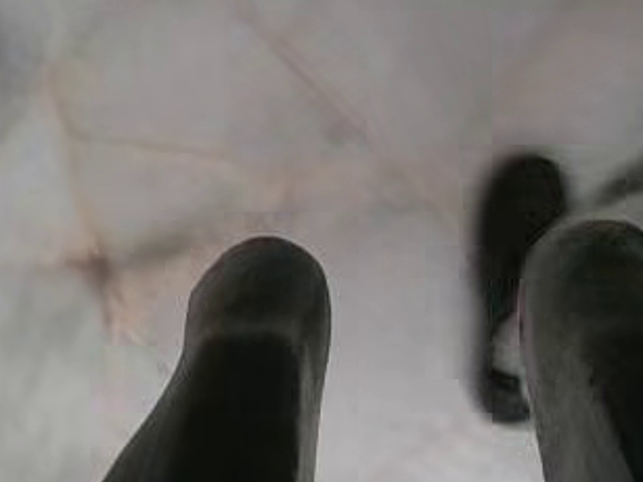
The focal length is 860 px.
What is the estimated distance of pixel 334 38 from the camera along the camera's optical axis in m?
0.596

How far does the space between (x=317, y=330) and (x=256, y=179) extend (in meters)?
0.531

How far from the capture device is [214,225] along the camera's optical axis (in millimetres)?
626

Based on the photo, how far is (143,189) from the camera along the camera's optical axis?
0.628m

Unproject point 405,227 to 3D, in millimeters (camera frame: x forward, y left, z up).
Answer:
(609, -60, 10)

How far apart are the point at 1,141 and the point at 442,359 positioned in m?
0.357

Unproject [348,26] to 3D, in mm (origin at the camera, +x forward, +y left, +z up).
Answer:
(594, -20, 149)

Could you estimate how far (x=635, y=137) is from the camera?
0.578 meters

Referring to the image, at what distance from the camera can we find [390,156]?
60.3 cm

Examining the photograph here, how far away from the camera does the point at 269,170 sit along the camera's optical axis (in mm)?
616

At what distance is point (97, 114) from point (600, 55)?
355 millimetres

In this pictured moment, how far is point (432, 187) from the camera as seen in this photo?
60.3 centimetres

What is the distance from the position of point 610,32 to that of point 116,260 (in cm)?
38.6

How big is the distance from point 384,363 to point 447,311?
0.061 m

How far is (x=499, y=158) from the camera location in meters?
0.592

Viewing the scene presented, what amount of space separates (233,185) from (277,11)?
0.126m

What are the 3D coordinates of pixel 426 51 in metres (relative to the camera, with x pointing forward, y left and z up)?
(0.590, -0.073, 0.131)

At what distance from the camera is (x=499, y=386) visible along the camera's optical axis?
616 mm
